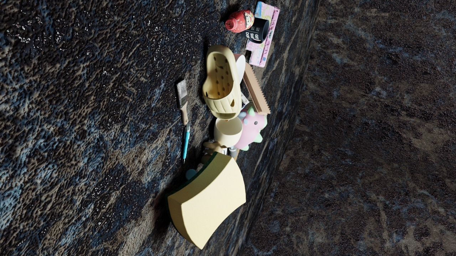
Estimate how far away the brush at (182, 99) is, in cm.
85.5
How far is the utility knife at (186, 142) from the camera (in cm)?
95.1
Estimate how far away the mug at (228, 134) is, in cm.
115.8
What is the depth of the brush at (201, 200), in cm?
100.0
